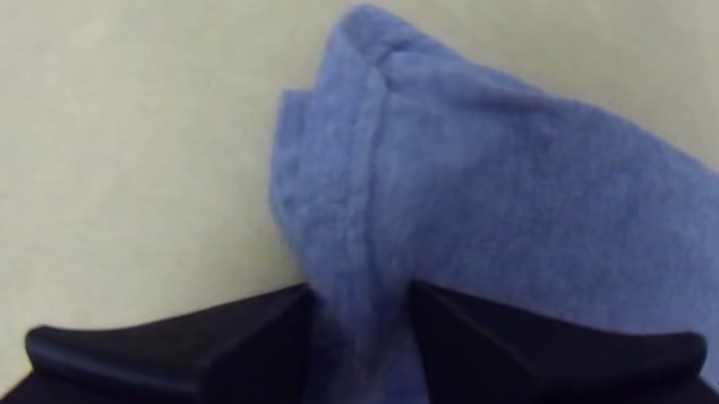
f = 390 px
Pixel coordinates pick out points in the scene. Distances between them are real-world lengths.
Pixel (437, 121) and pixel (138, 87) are 0.106 metres apart.
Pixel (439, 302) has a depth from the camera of 0.088 metres.
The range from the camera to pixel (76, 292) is 0.110 metres.
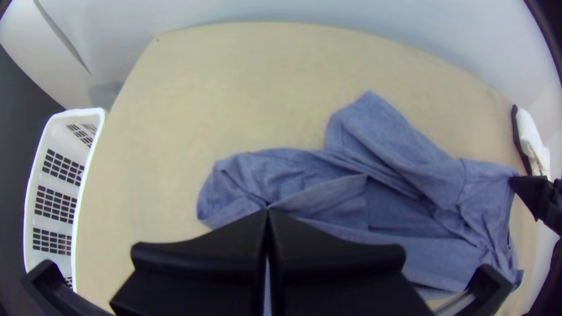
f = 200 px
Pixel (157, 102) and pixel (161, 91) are 0.024 metres apart.
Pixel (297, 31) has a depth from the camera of 0.327 metres.
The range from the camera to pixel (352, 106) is 0.257 metres.
